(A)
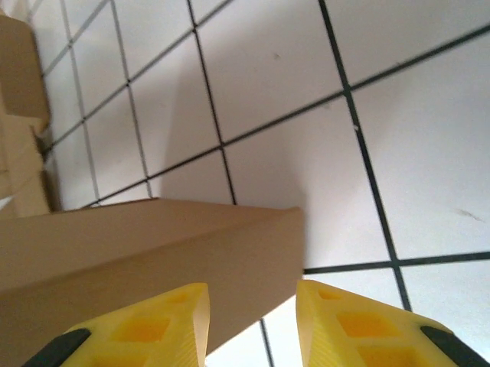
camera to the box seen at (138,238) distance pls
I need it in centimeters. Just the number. 13.1
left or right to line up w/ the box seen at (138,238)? left
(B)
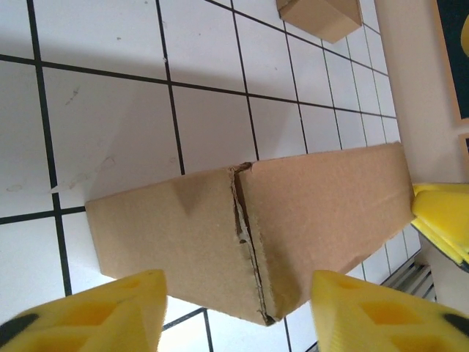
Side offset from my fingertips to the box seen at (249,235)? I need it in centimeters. right 0.4
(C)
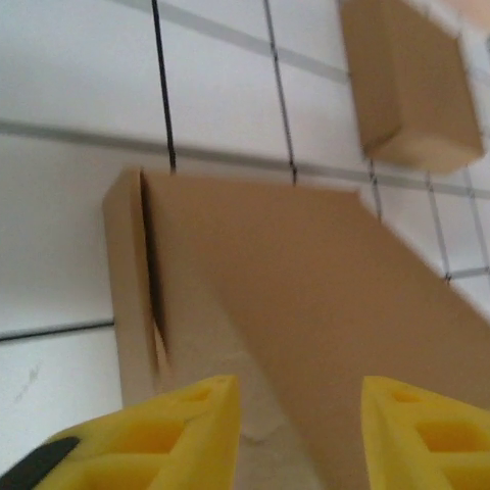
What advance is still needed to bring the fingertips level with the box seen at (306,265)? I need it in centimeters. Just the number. 8.9
